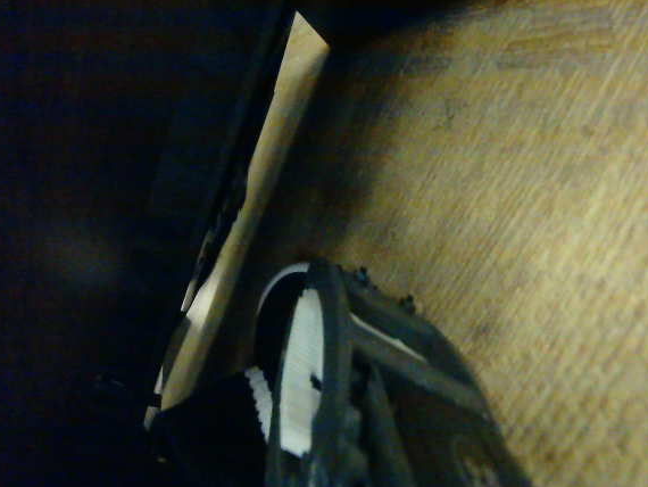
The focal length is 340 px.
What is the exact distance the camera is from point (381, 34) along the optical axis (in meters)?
0.181

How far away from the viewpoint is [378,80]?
167 mm

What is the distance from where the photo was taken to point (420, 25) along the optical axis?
0.148 meters

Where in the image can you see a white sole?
(295, 388)

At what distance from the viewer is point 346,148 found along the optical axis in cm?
17.5
